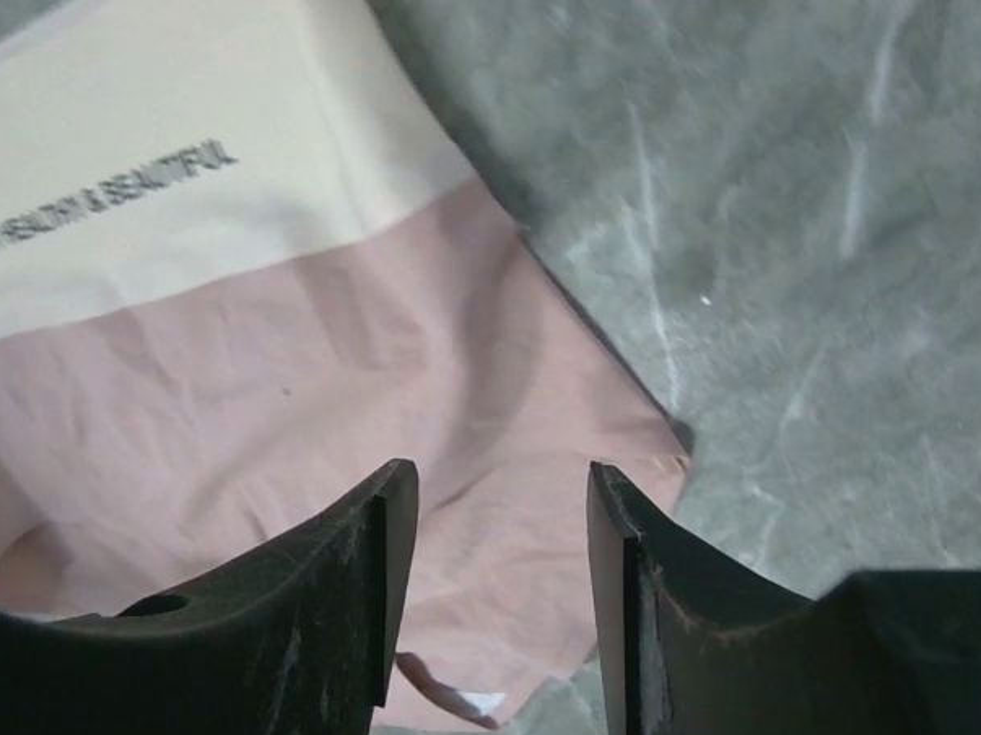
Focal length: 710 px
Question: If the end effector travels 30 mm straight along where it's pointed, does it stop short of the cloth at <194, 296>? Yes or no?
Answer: yes

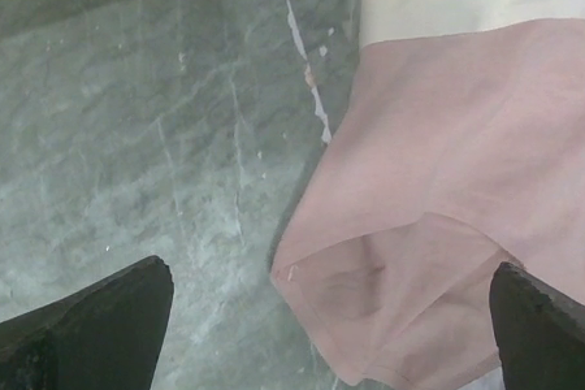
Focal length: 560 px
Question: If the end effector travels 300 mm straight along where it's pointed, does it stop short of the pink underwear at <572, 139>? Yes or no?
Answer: no

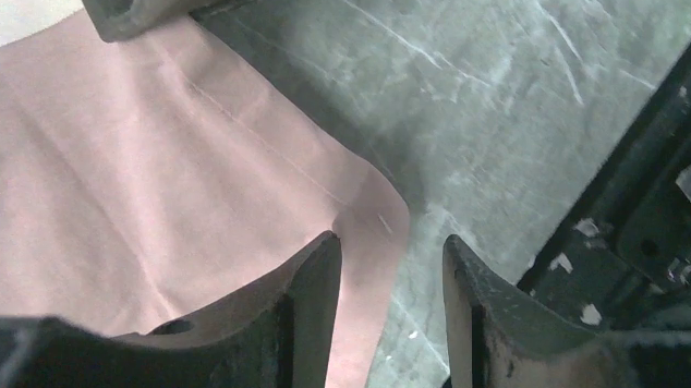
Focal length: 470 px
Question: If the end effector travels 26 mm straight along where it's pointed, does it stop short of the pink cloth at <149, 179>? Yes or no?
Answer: no

